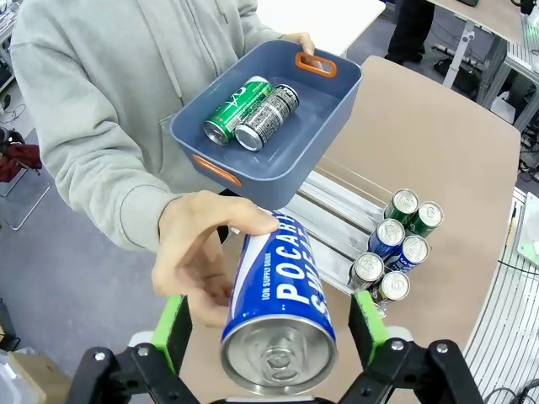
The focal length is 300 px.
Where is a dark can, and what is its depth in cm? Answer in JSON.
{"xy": [255, 130], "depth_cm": 43.8}
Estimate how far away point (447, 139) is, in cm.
75.3
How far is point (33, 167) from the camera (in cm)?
174.3
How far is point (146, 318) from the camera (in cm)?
145.2
